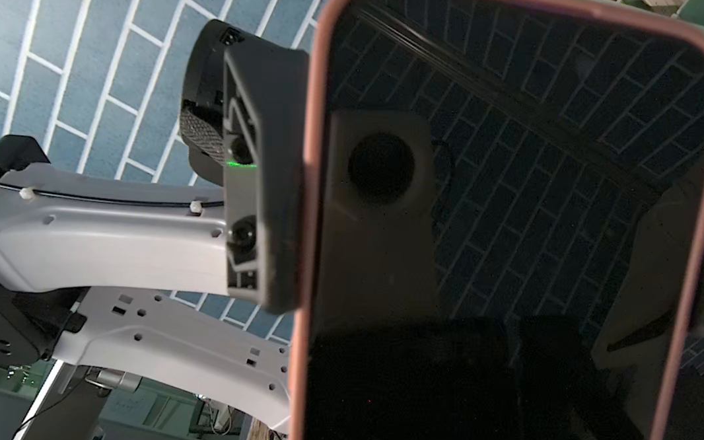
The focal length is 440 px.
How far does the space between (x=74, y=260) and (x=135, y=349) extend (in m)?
0.079

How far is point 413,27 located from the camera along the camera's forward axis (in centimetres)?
7.3

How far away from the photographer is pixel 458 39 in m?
0.073

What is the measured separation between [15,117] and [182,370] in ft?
1.411

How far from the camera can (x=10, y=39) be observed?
1.898 ft

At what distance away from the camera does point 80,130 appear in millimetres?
622

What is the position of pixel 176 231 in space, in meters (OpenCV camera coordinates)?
(-0.095, 0.008, 0.274)

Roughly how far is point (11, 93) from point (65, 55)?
0.264ft

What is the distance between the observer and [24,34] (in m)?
0.575

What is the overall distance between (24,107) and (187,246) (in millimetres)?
458

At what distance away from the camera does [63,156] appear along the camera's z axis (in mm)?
638

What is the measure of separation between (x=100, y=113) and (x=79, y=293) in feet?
1.107

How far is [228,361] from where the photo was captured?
1.193 feet

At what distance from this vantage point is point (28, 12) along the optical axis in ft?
1.856

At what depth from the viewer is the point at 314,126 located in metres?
0.076

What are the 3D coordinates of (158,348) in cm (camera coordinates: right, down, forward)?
(-13.5, 8.8, 34.6)

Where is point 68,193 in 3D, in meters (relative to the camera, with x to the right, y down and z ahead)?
(-0.157, -0.012, 0.289)
